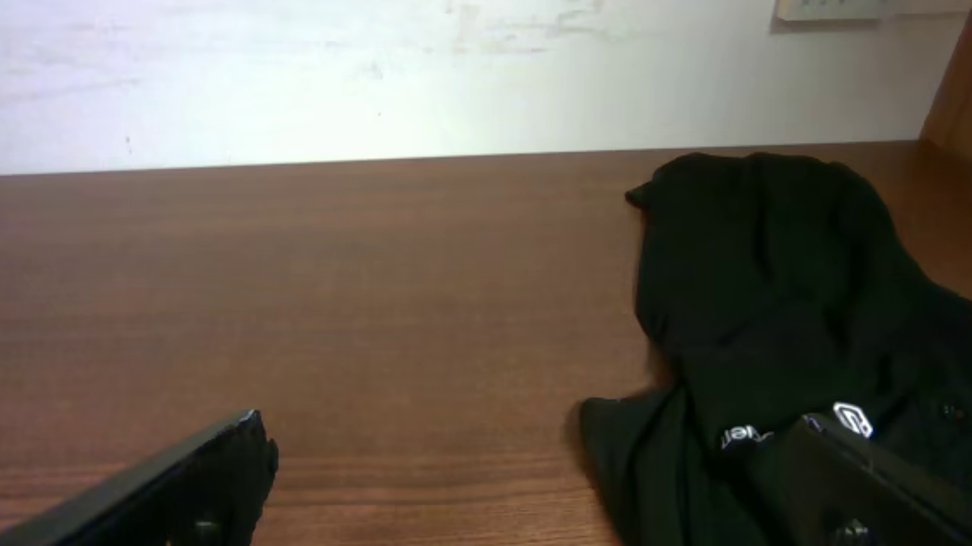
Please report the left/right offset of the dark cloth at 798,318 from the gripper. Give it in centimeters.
17.4 to the right
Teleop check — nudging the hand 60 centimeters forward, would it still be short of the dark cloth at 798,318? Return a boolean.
false
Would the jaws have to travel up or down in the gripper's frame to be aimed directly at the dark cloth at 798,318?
down
